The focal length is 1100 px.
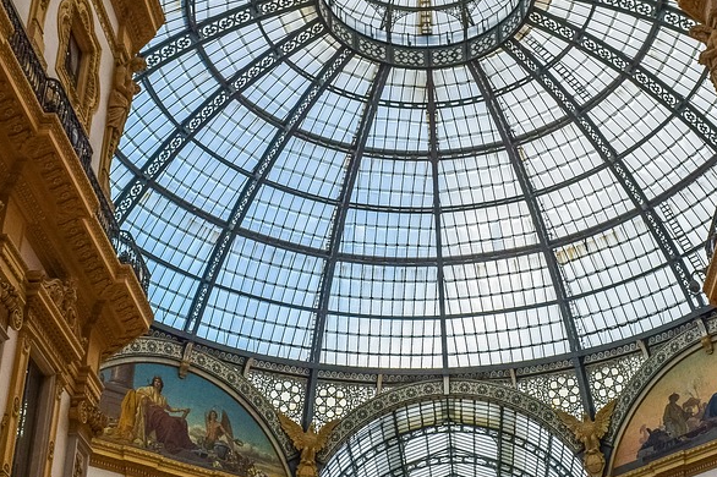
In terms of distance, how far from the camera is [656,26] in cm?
4000

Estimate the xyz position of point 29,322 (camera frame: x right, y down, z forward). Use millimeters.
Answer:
(-5514, 1415, 18892)

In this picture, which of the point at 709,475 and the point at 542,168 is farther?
the point at 542,168

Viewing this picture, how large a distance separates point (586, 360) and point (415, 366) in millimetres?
7697

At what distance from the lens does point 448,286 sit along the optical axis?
161 feet

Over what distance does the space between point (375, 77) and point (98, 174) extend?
83.0 feet

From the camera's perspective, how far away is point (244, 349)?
45.7 meters

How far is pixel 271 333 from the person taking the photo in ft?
153

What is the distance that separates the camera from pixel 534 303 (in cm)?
4784

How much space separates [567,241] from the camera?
154ft

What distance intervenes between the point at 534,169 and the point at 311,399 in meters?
13.5

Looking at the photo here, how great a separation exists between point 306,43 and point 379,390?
49.3ft

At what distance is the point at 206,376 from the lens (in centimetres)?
4288

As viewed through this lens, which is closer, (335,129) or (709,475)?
(709,475)

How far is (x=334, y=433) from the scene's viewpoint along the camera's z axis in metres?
45.2

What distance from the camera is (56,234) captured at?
19.7m

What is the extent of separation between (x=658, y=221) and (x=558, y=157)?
4.97 metres

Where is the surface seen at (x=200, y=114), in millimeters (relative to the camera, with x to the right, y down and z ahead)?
(-6136, -4831, 43436)

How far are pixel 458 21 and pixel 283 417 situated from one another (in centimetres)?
1753

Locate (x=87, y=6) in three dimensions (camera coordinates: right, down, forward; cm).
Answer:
(-522, -448, 2171)
